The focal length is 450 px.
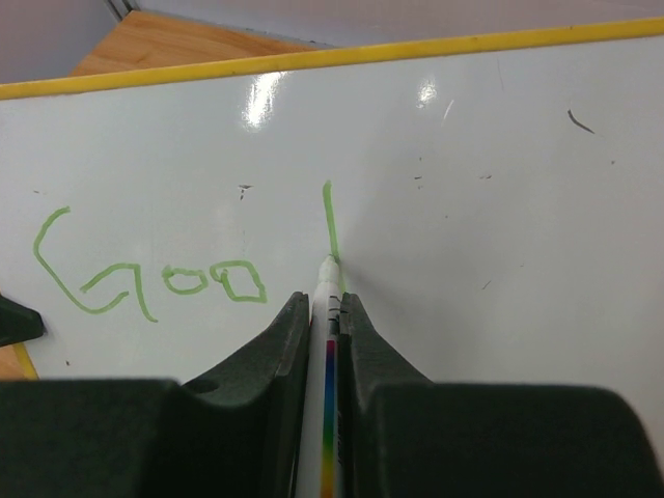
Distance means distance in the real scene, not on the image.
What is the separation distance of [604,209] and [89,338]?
243 mm

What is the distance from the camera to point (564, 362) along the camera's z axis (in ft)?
0.637

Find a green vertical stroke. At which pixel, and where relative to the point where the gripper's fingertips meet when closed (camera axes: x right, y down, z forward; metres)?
(330, 223), offset (0.001, -0.029, 0.033)

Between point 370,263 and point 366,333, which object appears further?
point 370,263

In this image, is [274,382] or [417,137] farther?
[417,137]

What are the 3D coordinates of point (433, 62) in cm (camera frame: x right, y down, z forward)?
(3.5, -6.5, 15.3)

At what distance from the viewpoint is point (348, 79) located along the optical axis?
0.159 m

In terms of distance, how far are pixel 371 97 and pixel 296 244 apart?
0.219ft

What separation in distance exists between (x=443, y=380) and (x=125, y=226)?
6.30 inches

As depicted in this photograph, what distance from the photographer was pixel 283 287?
19.7cm

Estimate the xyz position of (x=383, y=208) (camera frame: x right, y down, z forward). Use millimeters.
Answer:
(20, -16, 177)

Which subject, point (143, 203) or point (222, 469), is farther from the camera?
point (143, 203)

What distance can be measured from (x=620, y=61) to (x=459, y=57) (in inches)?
2.11

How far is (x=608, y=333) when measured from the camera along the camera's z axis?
0.609 feet

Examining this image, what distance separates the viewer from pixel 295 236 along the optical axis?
0.613ft

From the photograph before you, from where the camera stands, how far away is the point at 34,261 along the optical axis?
0.214m

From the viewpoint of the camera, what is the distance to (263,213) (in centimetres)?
18.5

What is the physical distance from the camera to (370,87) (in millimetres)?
159
